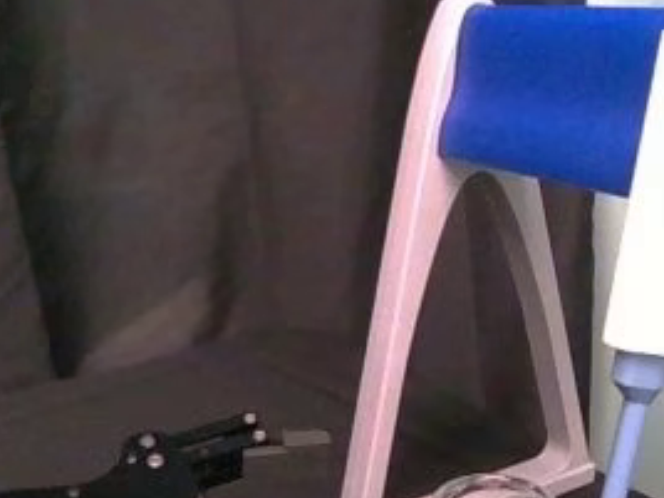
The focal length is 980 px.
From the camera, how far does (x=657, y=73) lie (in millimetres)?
305

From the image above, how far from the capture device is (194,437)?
1.219ft

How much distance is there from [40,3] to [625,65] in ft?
1.534

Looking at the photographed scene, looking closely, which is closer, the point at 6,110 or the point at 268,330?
the point at 6,110

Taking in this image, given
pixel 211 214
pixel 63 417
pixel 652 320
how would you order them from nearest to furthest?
pixel 652 320 → pixel 63 417 → pixel 211 214

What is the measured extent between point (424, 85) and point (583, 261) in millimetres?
523

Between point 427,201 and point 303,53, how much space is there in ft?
1.154

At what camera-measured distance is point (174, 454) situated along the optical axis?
36.1 centimetres

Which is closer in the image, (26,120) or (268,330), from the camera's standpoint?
(26,120)

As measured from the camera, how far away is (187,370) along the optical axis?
76.4cm

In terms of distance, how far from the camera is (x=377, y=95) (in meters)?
0.814

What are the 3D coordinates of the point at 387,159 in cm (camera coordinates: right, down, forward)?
(4.8, -7.4, 83.3)

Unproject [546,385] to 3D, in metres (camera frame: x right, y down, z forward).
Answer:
(0.125, 0.079, 0.557)

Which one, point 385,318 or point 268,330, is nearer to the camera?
point 385,318

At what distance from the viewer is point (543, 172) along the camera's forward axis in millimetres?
403

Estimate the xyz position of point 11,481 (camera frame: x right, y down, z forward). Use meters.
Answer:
(-0.201, 0.147, 0.616)

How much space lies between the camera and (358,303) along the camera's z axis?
0.856 metres

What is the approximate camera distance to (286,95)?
0.788 m

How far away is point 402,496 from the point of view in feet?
1.875

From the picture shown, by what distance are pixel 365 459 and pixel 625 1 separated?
0.542 meters

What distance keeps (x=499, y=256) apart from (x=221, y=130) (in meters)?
0.301

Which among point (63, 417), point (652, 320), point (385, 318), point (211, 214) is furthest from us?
point (211, 214)
